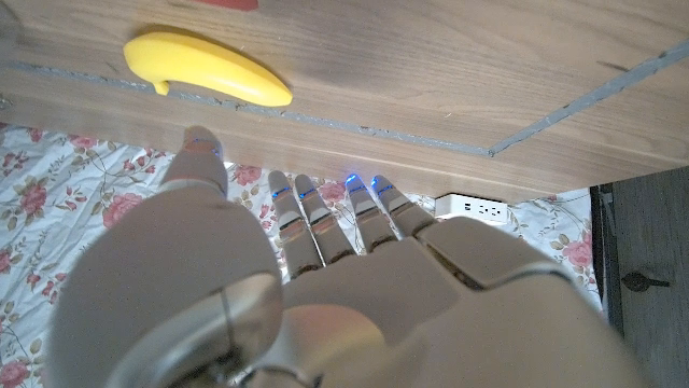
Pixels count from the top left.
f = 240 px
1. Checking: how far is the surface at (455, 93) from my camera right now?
234 millimeters
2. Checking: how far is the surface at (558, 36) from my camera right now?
165 millimeters
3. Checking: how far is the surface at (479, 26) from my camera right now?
167 millimeters
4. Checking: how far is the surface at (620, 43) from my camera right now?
164 millimeters
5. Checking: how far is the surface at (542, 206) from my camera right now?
547 millimeters
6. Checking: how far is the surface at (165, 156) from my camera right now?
554 millimeters
